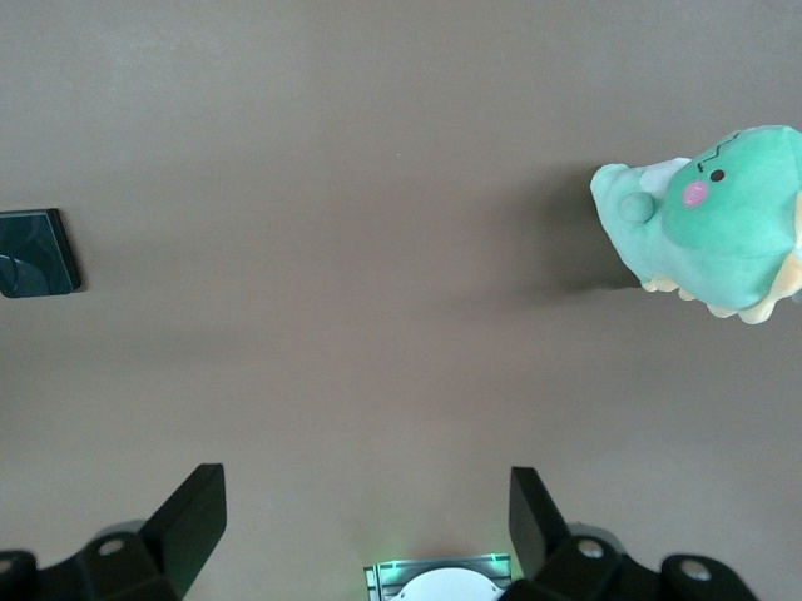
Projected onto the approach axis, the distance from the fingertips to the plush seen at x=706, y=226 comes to 6.7 in.
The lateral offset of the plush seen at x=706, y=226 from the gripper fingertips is 8.5 in right.
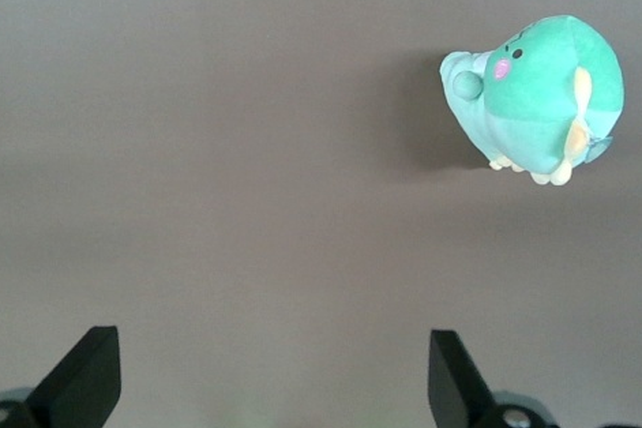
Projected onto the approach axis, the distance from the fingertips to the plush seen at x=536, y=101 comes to 9.5 in.
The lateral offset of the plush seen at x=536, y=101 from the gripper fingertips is 7.1 in right.
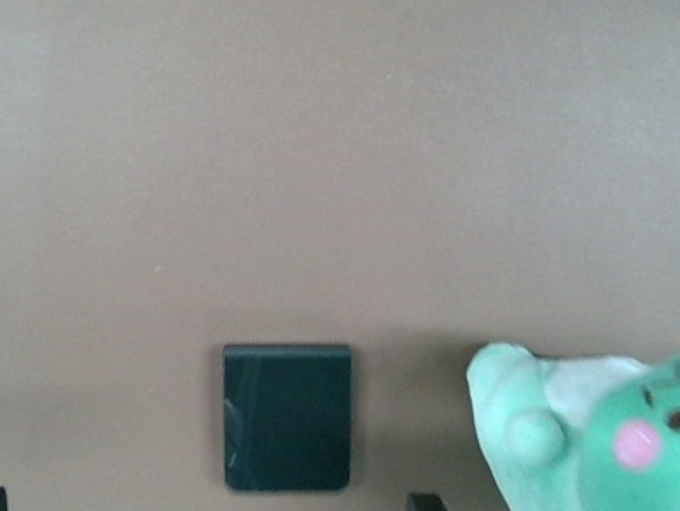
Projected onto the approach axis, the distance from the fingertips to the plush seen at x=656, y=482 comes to 2.7 in.
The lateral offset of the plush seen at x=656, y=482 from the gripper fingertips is 6.0 in right.
